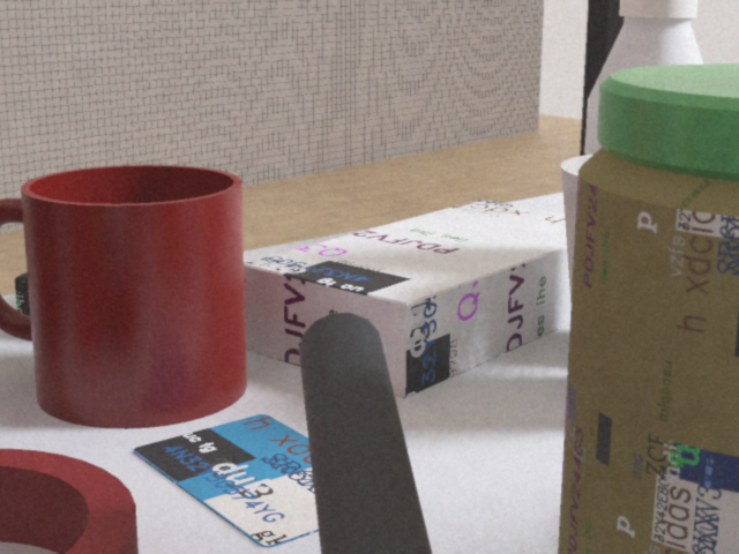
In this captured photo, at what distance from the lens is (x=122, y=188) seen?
47.0 centimetres

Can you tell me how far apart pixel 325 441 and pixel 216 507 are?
0.380 feet

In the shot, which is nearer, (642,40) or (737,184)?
(737,184)

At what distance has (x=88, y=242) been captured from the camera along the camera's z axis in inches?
15.73

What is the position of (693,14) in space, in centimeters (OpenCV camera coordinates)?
(12.7, -10.3, 45.6)

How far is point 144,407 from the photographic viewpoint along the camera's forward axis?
41.6 cm

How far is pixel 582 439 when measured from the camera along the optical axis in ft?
0.80

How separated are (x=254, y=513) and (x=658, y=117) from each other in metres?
0.19

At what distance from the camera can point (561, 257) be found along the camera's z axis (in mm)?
520

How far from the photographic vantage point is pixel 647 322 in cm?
21.9

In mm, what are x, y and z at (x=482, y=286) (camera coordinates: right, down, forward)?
(46, 4, 473)

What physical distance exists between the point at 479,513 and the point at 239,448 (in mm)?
91

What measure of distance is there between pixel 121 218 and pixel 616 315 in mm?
217

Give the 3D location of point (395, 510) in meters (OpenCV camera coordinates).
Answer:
(0.005, 0.045, 0.226)

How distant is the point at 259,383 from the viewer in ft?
1.51

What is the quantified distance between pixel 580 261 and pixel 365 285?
22.3 centimetres

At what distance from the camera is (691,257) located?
0.687ft

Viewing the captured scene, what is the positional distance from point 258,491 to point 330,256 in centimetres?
15.6

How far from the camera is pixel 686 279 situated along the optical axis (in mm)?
211
